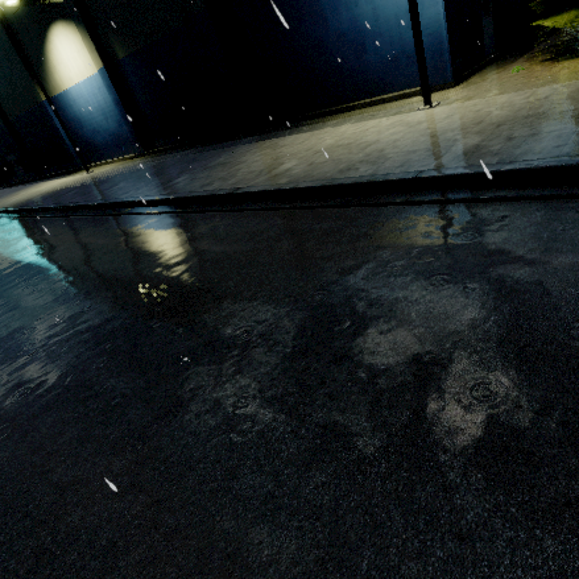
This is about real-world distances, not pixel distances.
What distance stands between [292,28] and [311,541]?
18.7 m

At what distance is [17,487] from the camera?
11.9ft

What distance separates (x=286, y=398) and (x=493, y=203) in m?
3.91

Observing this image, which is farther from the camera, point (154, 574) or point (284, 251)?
point (284, 251)

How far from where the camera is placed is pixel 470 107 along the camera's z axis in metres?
9.65

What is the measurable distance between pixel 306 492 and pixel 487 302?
2.29m

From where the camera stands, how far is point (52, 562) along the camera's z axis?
285 cm

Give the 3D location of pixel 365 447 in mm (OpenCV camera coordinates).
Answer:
(520, 1065, 2794)

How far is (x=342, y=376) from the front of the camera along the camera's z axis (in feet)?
11.4

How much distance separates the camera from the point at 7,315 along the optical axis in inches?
308

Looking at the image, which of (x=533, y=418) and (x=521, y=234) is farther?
(x=521, y=234)

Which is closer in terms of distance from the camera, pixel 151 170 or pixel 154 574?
pixel 154 574

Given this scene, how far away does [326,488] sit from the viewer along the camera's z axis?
2629 mm

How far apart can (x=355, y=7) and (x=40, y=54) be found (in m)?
25.0

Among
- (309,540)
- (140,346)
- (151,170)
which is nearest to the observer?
(309,540)

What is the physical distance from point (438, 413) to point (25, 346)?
233 inches

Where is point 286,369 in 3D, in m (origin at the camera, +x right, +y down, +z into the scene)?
(-0.01, 0.73, 3.81)

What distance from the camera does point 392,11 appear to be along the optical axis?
14.2 metres

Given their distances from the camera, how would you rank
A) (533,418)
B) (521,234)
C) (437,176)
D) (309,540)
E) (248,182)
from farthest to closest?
(248,182) → (437,176) → (521,234) → (533,418) → (309,540)

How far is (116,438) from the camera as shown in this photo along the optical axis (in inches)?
148

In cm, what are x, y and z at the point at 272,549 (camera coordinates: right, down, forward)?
(-9, 149, 241)

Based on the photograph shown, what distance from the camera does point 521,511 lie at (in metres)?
2.12

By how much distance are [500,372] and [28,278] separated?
32.6 ft
